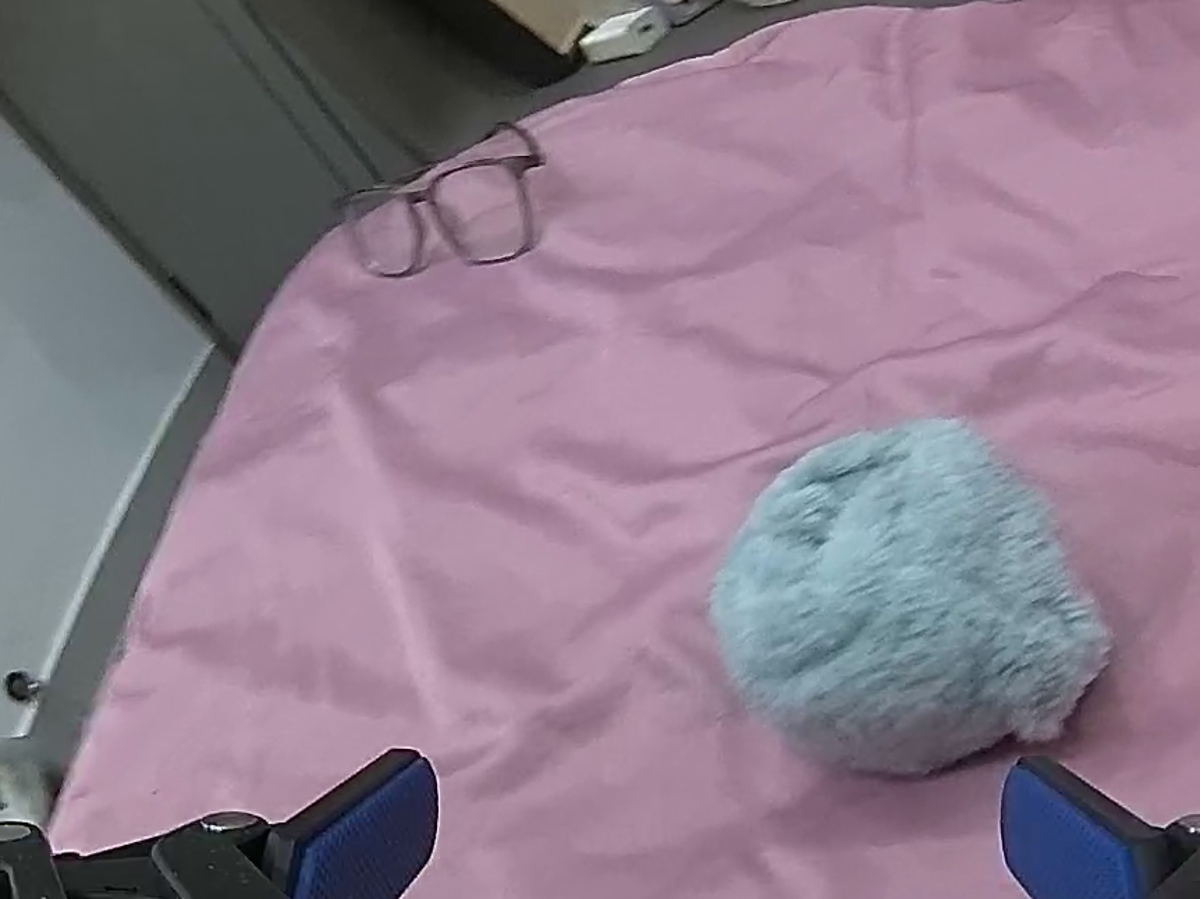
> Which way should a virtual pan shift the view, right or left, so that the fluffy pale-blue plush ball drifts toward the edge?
Left
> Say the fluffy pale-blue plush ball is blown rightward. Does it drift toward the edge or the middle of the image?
The edge
